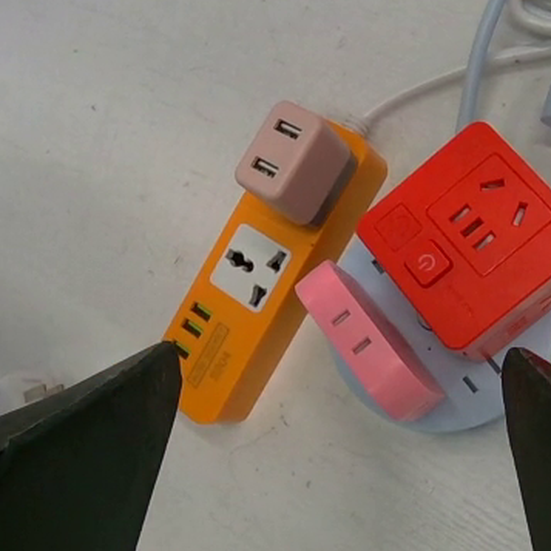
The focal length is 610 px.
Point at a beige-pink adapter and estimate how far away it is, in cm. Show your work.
Location: (292, 162)
Edge pixels: (271, 208), (325, 119)
Size in the image = sqrt((325 - 271)**2 + (208 - 119)**2) = 104 px
Actual size ~ 4.1 cm
Depth = focal length * actual size / size in the image = 610 * 4.1 / 104 = 24.0 cm
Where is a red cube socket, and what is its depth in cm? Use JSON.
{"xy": [480, 232], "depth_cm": 19.9}
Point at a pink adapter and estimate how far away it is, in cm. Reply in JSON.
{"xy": [365, 338], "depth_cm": 20.9}
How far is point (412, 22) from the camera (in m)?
0.316
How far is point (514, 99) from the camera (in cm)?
29.2
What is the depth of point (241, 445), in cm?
31.5
